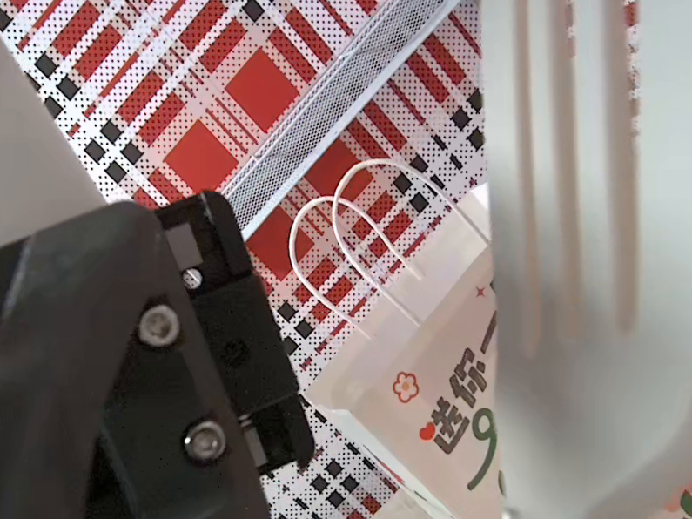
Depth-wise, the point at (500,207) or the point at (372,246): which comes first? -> The point at (500,207).
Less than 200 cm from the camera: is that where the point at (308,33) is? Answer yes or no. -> Yes.
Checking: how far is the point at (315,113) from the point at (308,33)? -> 10.6 cm.
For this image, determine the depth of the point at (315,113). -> 74.8 cm.
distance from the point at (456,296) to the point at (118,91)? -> 56.3 cm.
